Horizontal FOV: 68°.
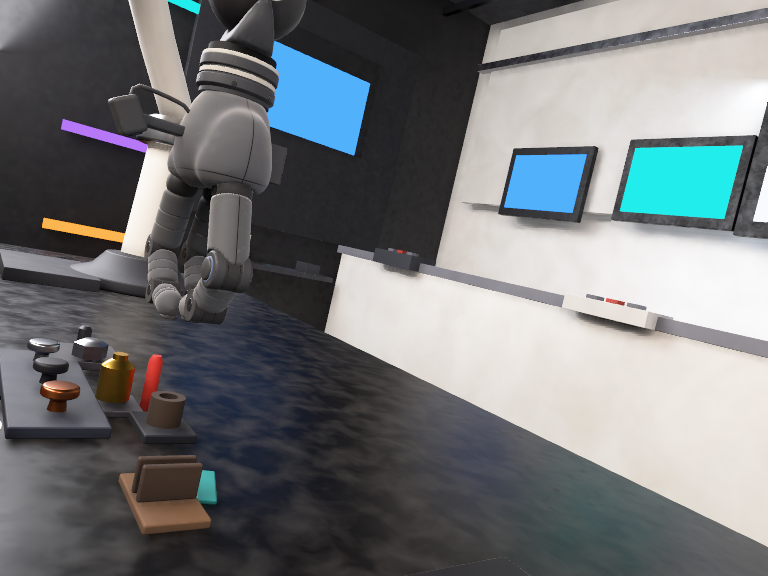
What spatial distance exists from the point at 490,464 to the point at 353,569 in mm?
369

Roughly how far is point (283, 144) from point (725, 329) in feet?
8.560

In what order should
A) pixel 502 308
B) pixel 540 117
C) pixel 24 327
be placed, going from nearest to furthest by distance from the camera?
pixel 24 327 → pixel 502 308 → pixel 540 117

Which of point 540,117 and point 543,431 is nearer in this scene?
point 543,431

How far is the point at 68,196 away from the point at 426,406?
2674mm

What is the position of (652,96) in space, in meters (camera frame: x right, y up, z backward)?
(1.442, 1.028, -3.083)

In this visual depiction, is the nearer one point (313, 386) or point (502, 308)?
point (313, 386)

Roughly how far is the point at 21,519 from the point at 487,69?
4175mm

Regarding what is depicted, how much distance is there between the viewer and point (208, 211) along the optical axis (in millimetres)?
483

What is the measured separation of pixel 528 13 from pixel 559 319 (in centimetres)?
260.2

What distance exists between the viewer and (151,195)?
5.083 feet

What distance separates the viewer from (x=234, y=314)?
5.039 feet

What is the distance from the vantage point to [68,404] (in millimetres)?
609

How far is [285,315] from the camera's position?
1.738m

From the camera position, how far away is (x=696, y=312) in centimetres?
284.6

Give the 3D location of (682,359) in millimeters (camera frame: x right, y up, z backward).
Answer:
(1012, -243, -1947)

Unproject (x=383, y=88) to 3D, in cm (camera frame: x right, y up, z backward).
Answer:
(-0.3, 134.1, -385.8)

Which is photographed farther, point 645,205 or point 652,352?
point 645,205

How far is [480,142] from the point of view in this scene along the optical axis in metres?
4.090

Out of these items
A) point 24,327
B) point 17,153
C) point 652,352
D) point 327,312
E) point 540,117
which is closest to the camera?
point 24,327

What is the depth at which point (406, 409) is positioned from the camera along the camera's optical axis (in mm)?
957

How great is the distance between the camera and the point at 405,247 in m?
4.261

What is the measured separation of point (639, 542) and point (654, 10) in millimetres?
3330
